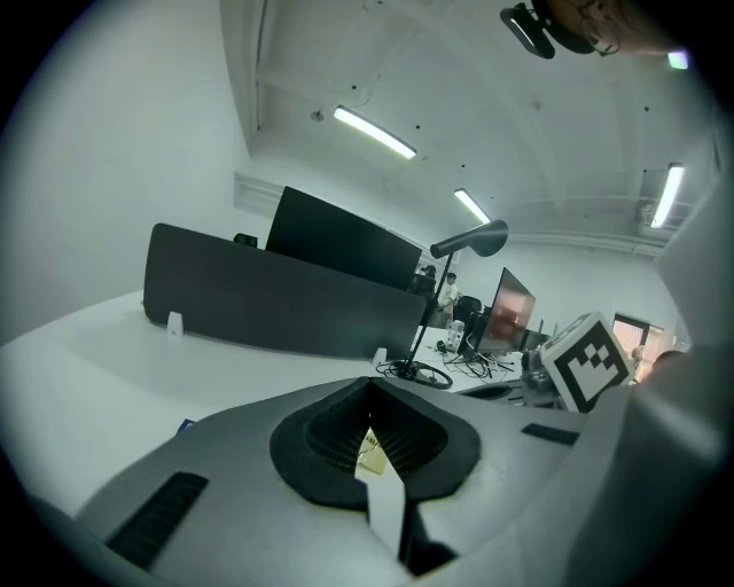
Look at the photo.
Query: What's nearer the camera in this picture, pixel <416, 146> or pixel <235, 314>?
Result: Pixel <235, 314>.
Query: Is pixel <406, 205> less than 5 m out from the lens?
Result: Yes.
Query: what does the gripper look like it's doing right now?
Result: It seems to be handling or reaching for a small yellowish item at a desk, though the exact task isn't clear.
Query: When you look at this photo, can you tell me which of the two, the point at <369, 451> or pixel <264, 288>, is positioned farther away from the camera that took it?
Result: Pixel <264, 288>.
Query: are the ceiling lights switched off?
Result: No, they're on.
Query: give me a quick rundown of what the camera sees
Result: It's a fisheye view of an office with white desks, a dark desk divider, monitors and a black desk lamp. A cube with a black-and-white marker sits on the right, and a few people are in the background. The gripper's dark ribbed fingers are at the bottom, with something yellowish visible between them.
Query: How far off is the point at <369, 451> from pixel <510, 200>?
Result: 4.39 m.
